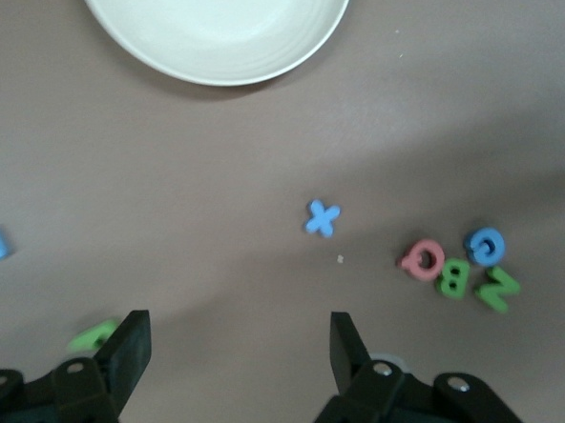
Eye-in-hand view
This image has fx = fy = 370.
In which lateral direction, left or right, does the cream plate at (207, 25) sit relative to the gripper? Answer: left
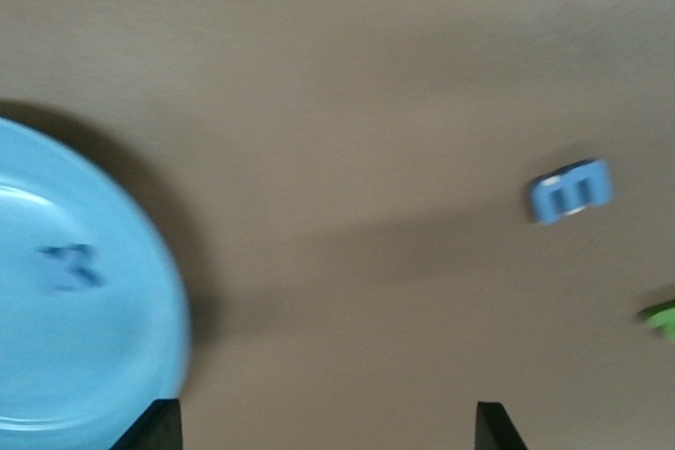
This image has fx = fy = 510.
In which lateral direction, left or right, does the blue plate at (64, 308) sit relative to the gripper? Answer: left
